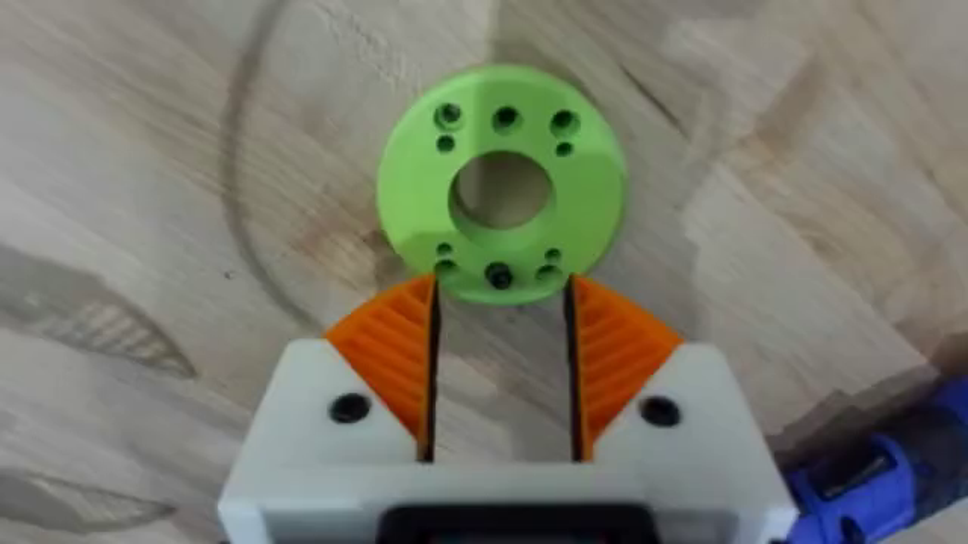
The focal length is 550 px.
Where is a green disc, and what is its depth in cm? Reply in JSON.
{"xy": [502, 108], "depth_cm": 18.6}
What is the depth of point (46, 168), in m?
0.212
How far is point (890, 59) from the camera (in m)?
0.191
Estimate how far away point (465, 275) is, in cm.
20.8
